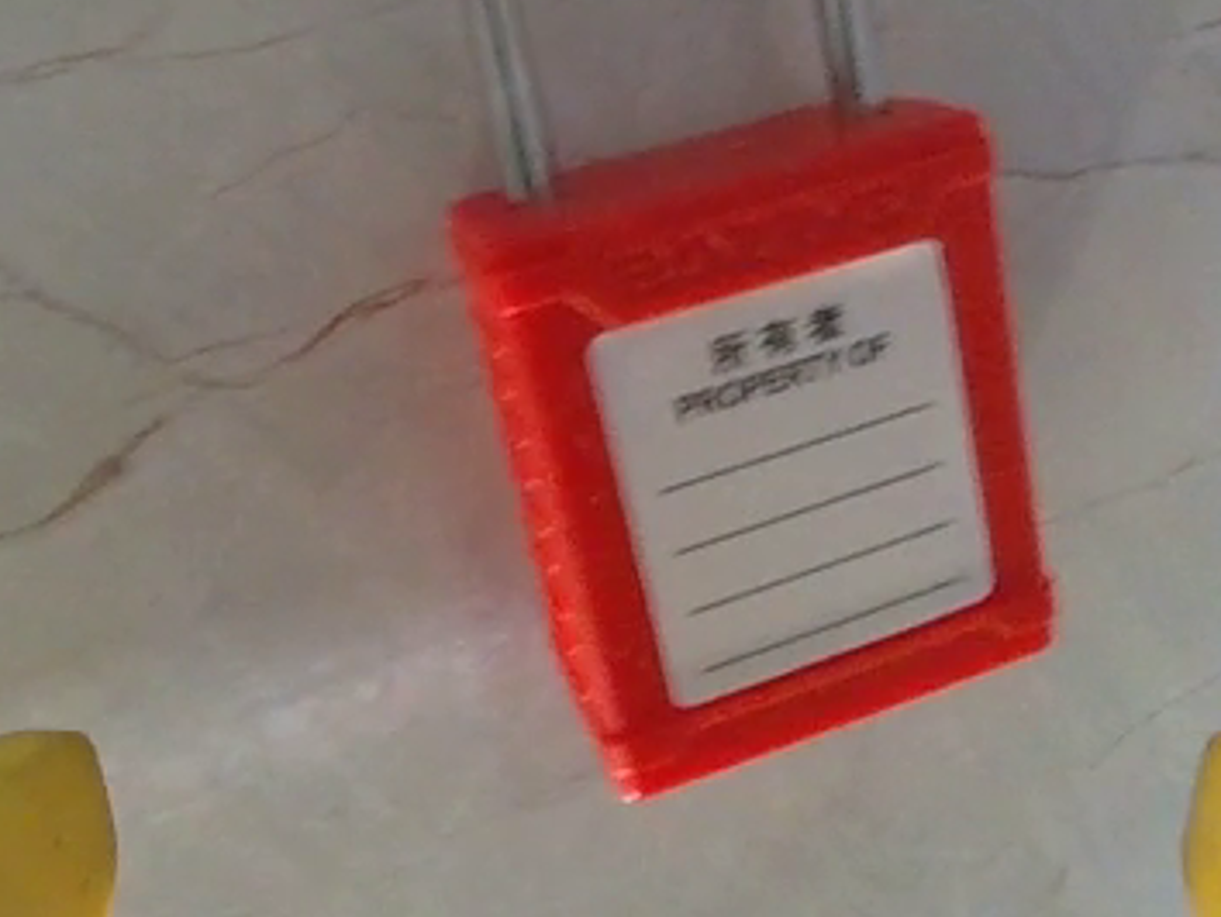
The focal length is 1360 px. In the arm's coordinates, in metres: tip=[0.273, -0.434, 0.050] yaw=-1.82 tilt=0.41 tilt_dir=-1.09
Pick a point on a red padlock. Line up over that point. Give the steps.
Red padlock: pixel (753, 446)
Where the gripper would land: (614, 746)
Gap right in the picture ≈ 0.010 m
Gap up in the picture ≈ 0.023 m
Picture right, in the arm's axes = (cos(yaw), sin(yaw)) = (cos(-1.82), sin(-1.82)) = (-0.247, -0.969)
Picture up, in the arm's axes = (-sin(yaw), cos(yaw)) = (0.969, -0.247)
Move = gap right × picture right + gap up × picture up = 0.010 × (-0.247, -0.969) + 0.023 × (0.969, -0.247) = (0.020, -0.015) m
Target = tip + move = (0.273, -0.434) + (0.020, -0.015) = (0.293, -0.449) m
Length of the move = √(0.020² + (-0.015)²) = 0.025 m
Lined up before the move (within 0.02 m)? 0.025 ≥ 0.02, so no
